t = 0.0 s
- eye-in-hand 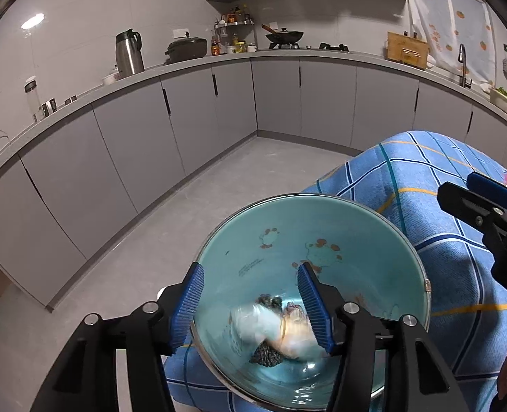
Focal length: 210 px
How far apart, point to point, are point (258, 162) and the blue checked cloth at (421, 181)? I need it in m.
1.33
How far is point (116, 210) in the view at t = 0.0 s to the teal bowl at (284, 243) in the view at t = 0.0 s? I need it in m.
0.99
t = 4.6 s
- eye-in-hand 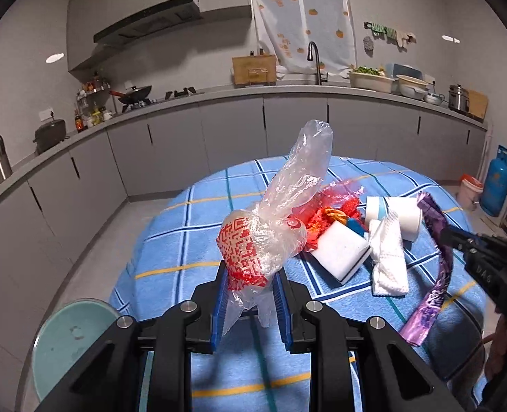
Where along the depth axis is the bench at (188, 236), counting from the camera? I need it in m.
0.31
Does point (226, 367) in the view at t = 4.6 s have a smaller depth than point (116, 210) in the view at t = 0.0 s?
yes
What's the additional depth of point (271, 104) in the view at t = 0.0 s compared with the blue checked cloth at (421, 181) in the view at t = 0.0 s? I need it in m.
1.37
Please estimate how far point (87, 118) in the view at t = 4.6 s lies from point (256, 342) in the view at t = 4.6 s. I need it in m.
2.36
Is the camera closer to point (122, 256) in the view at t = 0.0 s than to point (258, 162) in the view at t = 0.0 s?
yes
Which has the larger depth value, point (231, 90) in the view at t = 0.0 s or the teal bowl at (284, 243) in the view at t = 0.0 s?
point (231, 90) in the view at t = 0.0 s
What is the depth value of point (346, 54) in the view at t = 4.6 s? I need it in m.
1.49
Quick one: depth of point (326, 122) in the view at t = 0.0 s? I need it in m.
1.43
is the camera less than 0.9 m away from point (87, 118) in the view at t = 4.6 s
no
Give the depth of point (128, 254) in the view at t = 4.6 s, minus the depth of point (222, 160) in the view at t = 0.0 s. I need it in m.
-0.42
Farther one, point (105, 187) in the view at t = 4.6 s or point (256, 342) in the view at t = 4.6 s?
point (105, 187) in the view at t = 4.6 s
